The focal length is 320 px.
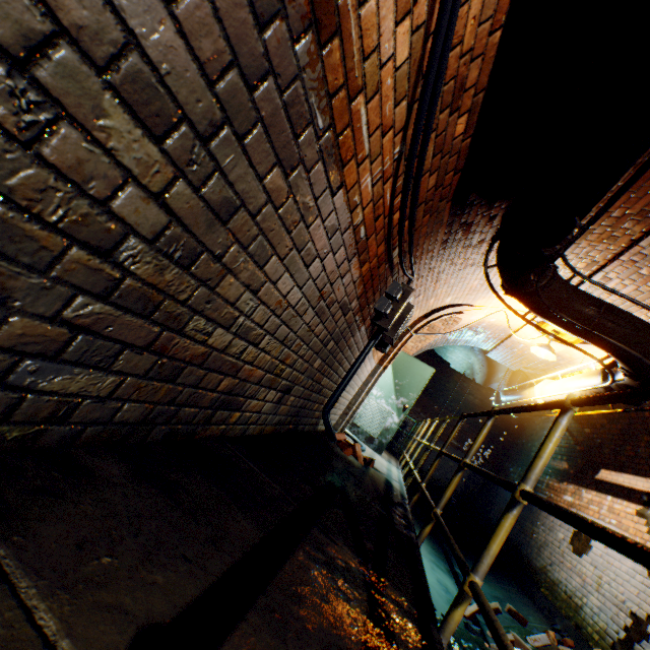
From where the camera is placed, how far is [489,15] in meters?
1.46

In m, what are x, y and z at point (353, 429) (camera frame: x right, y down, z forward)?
(0.62, 2.23, 6.95)

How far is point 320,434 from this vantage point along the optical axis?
4281 mm

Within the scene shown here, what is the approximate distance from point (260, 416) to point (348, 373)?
1.67 metres

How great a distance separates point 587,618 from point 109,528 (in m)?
7.18

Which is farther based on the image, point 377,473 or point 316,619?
point 377,473

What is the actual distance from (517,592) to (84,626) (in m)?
8.24

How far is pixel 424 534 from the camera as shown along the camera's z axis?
2584mm

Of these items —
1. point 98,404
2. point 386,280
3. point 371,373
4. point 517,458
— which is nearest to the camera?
point 98,404

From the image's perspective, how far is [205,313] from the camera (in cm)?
118

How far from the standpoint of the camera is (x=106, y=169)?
0.67 meters

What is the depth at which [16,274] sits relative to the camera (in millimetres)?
644

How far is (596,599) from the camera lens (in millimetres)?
4906

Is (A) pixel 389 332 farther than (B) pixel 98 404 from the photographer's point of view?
Yes

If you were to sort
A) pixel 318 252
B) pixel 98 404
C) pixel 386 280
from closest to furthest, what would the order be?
pixel 98 404 < pixel 318 252 < pixel 386 280

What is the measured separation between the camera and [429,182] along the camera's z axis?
88.4 inches

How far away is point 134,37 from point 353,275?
1.74 meters

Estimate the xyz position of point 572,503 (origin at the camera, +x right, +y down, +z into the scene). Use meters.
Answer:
(5.07, 3.66, 6.67)

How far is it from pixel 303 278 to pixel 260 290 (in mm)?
318

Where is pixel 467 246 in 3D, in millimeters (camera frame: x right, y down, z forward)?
(1692, -933, 3854)

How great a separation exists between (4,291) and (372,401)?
6.81 meters

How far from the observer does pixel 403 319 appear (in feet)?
12.2

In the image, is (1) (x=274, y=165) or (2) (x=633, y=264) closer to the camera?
(1) (x=274, y=165)
